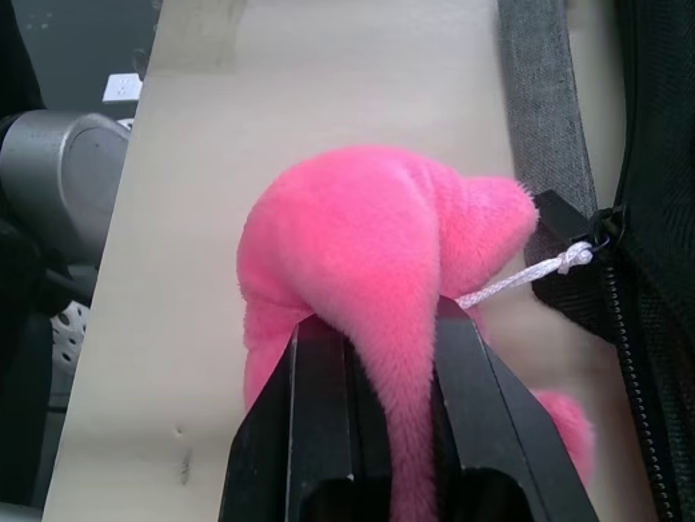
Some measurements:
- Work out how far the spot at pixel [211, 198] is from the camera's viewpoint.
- About 15.1 cm
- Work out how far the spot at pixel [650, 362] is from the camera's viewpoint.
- About 10.8 cm
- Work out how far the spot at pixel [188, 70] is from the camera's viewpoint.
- About 17.5 cm
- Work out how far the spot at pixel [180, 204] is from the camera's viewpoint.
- About 15.0 cm
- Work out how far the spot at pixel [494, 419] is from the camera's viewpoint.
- About 6.1 cm
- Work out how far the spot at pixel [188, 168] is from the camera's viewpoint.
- About 15.6 cm
